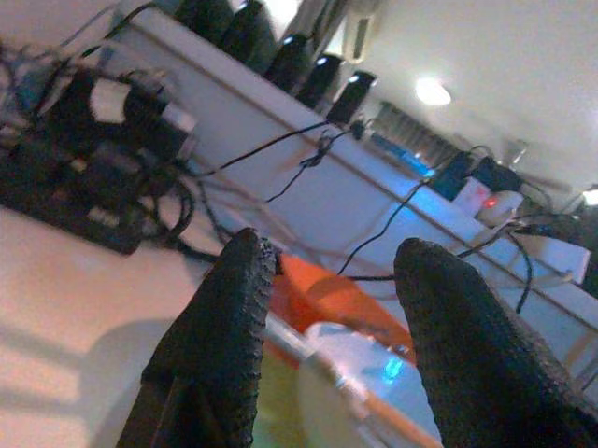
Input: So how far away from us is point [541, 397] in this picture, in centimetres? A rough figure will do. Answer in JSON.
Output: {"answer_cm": 6}
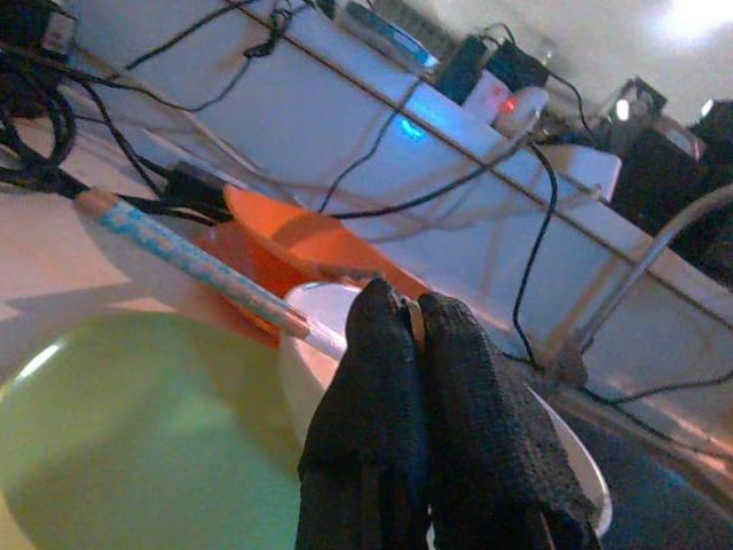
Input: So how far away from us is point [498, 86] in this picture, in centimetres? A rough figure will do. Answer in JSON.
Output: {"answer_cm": 60}
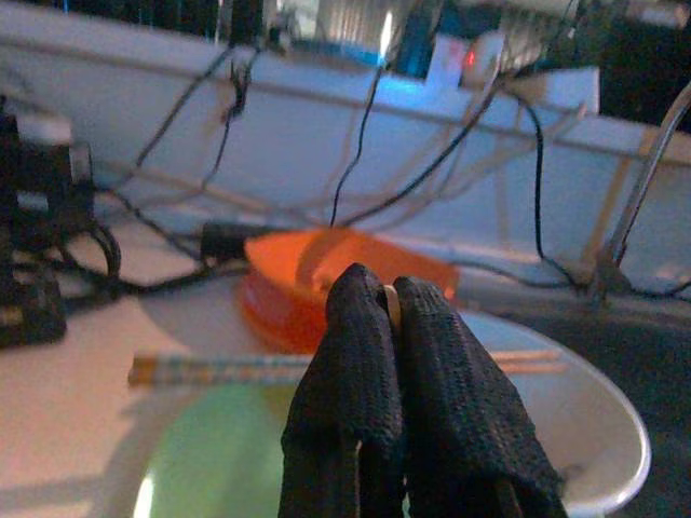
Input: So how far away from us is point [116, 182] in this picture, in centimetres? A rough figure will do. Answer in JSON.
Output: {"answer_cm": 55}
